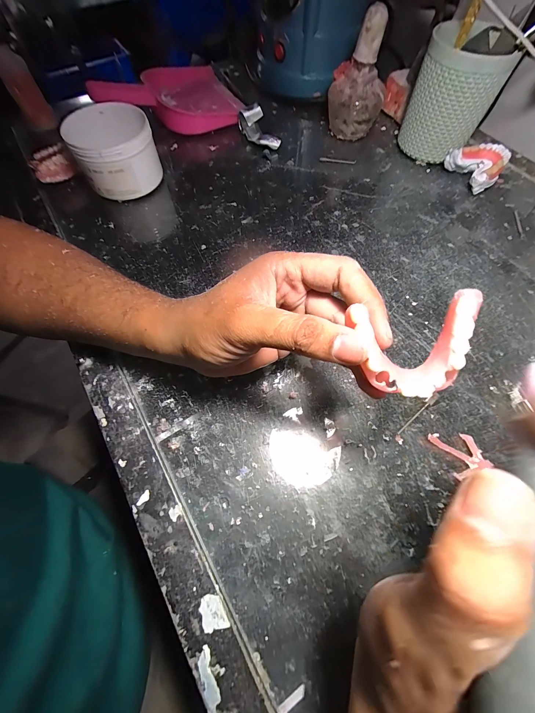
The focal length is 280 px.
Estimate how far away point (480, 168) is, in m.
0.339
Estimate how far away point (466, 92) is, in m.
0.303
